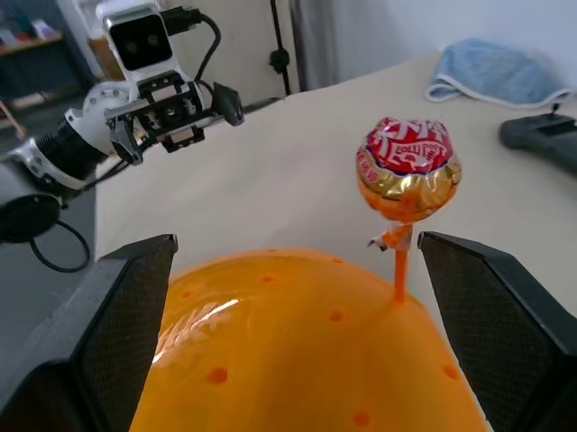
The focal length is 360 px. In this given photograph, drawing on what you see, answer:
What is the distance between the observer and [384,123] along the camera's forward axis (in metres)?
0.138

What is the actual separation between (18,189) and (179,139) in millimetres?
164

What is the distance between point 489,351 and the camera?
0.228 feet

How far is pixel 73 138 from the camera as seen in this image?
13.32 inches

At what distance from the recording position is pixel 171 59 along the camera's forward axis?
0.920 ft

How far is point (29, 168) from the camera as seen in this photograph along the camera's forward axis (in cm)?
33.8

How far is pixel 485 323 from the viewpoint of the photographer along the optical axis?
0.071 m

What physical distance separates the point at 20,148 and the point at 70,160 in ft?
0.158

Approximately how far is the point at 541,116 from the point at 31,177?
1.989ft

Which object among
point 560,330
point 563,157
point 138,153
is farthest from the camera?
point 563,157

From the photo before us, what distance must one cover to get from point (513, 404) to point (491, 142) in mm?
532

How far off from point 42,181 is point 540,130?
1.894 feet

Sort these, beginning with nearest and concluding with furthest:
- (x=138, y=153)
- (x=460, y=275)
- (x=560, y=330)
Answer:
(x=560, y=330), (x=460, y=275), (x=138, y=153)

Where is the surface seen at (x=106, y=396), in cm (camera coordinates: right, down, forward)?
(-3.0, 3.1, 6.0)

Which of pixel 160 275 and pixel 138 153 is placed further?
pixel 138 153

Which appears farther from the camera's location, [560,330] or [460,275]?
[460,275]

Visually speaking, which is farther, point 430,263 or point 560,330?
point 430,263

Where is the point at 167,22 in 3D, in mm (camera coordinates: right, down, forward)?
(-94, -156, 284)

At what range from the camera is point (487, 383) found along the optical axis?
2.78 inches

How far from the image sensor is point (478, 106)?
593 mm

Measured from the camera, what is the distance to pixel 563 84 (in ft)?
1.916

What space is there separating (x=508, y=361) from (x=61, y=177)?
15.37 inches

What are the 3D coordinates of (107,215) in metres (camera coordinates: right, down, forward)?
(-0.257, 0.000, 0.517)
